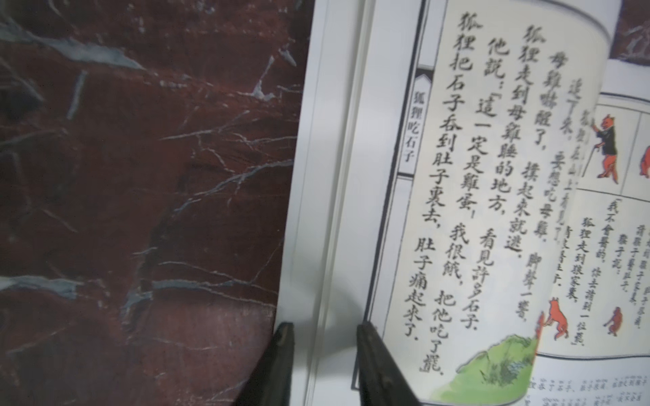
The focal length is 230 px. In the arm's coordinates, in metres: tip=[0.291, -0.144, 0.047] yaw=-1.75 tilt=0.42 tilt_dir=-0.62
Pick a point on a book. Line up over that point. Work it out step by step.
Book: at (486, 241)
Spot straight below the gripper: (316, 304)
Error right in the image: about 0.069 m
Error up in the image: about 0.034 m
Image right, in the arm's axes = (cos(yaw), sin(yaw)) = (cos(-1.75), sin(-1.75)) = (-0.178, -0.984)
Image up, in the arm's axes = (-sin(yaw), cos(yaw)) = (0.984, -0.178)
Move = error right * image right + error up * image up = 0.069 * (-0.178, -0.984) + 0.034 * (0.984, -0.178) = (0.021, -0.074) m
Goal = tip + move = (0.291, -0.144) + (0.021, -0.074) = (0.312, -0.218) m
Distance to move = sqrt(0.021^2 + (-0.074)^2) = 0.077 m
Lined up before the move (within 0.02 m)? 0.077 >= 0.02, so no
